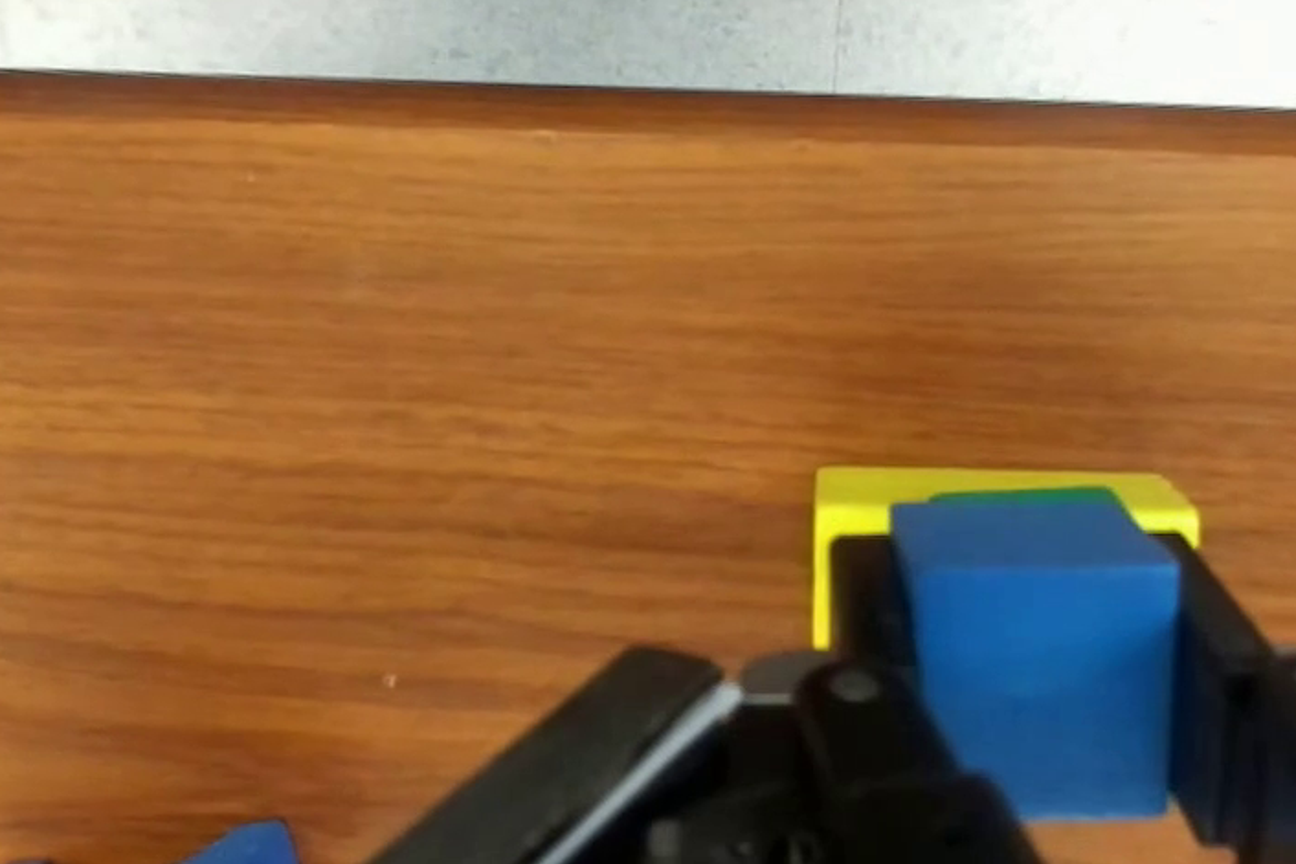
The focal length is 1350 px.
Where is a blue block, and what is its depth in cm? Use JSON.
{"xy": [1039, 578], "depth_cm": 14.6}
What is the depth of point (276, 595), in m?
0.25
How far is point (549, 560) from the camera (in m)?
0.25
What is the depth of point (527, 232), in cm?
23.7
